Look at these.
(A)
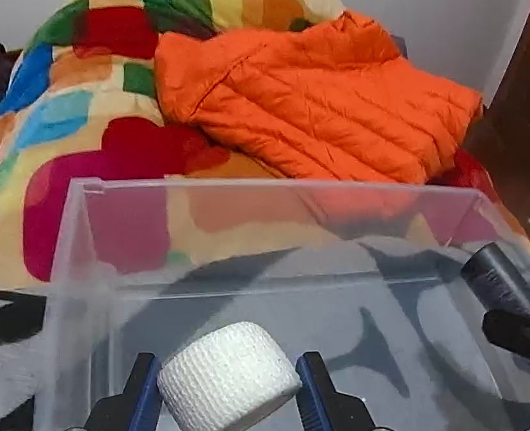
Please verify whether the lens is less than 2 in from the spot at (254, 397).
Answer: No
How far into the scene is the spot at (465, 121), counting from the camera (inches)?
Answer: 20.2
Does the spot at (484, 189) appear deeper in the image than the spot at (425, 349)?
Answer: Yes
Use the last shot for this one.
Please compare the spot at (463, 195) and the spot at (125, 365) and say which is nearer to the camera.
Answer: spot at (125, 365)
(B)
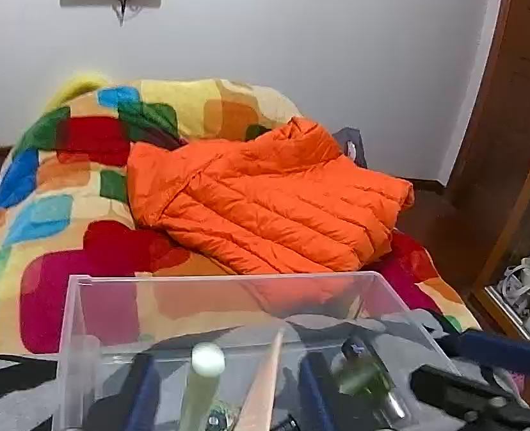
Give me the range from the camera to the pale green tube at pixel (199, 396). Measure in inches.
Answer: 6.7
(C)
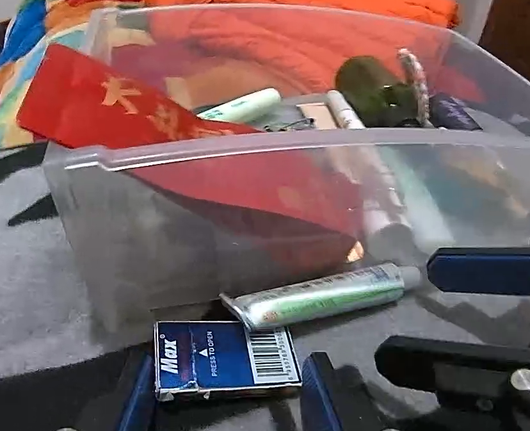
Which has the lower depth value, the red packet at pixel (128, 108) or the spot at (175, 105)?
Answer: red packet at pixel (128, 108)
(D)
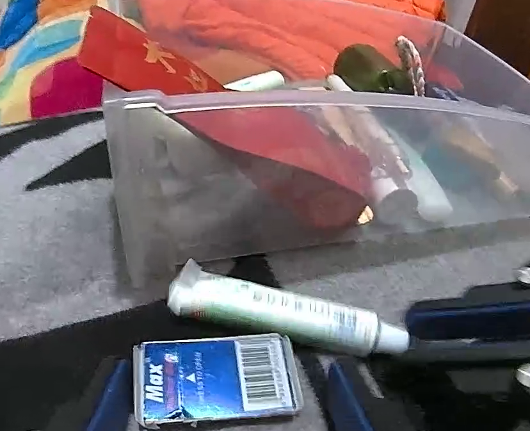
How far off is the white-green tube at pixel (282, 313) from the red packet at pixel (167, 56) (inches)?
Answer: 3.9
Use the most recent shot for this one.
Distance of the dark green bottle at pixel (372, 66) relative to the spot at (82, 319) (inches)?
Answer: 9.1
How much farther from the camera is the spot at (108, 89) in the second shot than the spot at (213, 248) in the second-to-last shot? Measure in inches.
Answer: 29.4
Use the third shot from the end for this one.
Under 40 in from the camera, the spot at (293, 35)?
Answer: No
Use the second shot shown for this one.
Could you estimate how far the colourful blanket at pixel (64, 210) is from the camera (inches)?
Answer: 23.9
